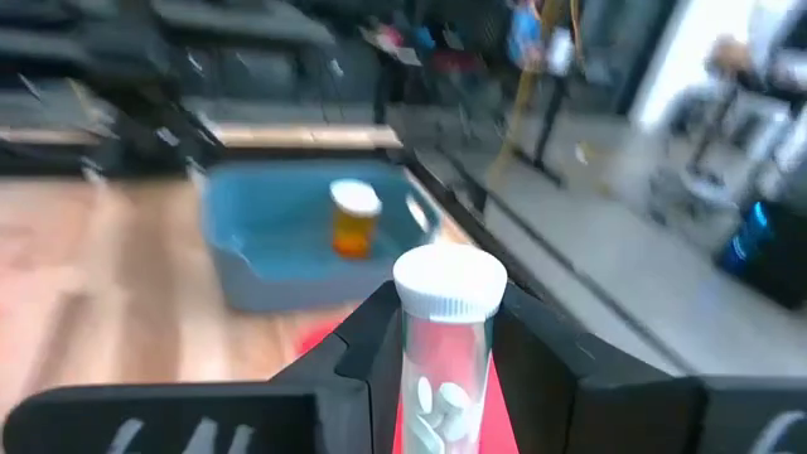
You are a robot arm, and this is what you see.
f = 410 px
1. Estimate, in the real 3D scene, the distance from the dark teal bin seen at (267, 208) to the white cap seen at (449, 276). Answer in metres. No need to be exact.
My estimate is 0.38 metres.
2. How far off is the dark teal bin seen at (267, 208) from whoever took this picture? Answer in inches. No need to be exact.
I'd say 17 inches.
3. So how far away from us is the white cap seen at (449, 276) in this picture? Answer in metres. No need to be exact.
The depth is 0.10 metres.
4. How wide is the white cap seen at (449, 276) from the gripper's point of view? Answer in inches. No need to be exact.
Roughly 1 inch.
